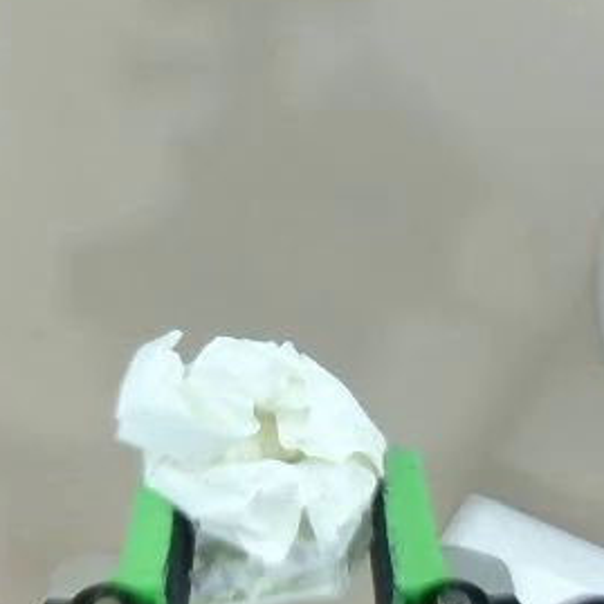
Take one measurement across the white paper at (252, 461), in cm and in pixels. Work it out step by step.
True size ≈ 3.4 cm
Endpoints: (169, 499), (361, 412)
Apparent size = √((361 − 169)² + (499 − 412)²) = 211 px
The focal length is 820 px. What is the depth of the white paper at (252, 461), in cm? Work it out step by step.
Depth = focal length × true size ÷ apparent size = 820 × 3.4 ÷ 211 = 13.2 cm
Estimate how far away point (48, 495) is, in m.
0.33
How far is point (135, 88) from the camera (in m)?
0.30
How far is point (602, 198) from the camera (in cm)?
32.4
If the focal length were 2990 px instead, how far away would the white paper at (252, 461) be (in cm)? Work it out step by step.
Depth = focal length × true size ÷ apparent size = 2990 × 3.4 ÷ 211 = 48.2 cm
